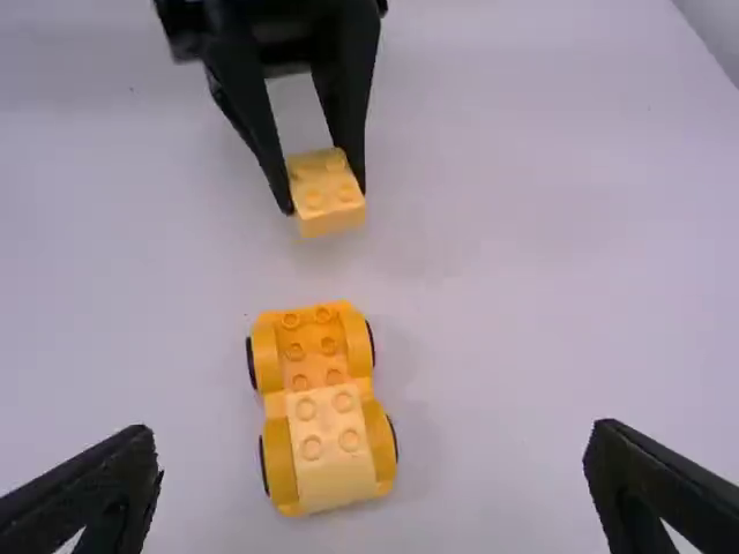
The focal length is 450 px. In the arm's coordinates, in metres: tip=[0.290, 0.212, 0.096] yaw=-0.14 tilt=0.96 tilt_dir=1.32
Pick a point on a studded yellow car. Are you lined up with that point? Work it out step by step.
Studded yellow car: at (327, 443)
Going straight down, the gripper lands at: (337, 487)
Offset right in the picture ≈ -0.005 m
Offset up in the picture ≈ 0.016 m
Picture right, in the arm's axes = (cos(yaw), sin(yaw)) = (cos(-0.14), sin(-0.14)) = (0.990, -0.140)
Picture up, in the arm's axes = (-sin(yaw), cos(yaw)) = (0.140, 0.990)
Move = offset right × picture right + offset up × picture up = -0.005 × (0.990, -0.140) + 0.016 × (0.140, 0.990) = (-0.003, 0.017) m
New position = tip + move = (0.290, 0.212) + (-0.003, 0.017) = (0.287, 0.229) m
Length of the move = √((-0.003)² + 0.017²) = 0.017 m
Lined up (within 0.02 m)? 0.017 < 0.02, so yes
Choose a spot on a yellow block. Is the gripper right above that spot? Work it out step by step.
Yellow block: at (325, 185)
Going straight down, the gripper lands at: (337, 487)
Offset right in the picture ≈ -0.012 m
Offset up in the picture ≈ 0.127 m
Picture right, in the arm's axes = (cos(yaw), sin(yaw)) = (cos(-0.14), sin(-0.14)) = (0.990, -0.140)
Picture up, in the arm's axes = (-sin(yaw), cos(yaw)) = (0.140, 0.990)
Move = offset right × picture right + offset up × picture up = -0.012 × (0.990, -0.140) + 0.127 × (0.140, 0.990) = (0.006, 0.127) m
New position = tip + move = (0.290, 0.212) + (0.006, 0.127) = (0.296, 0.339) m
Length of the move = √(0.006² + 0.127²) = 0.127 m
Lined up (within 0.02 m)? 0.127 ≥ 0.02, so no
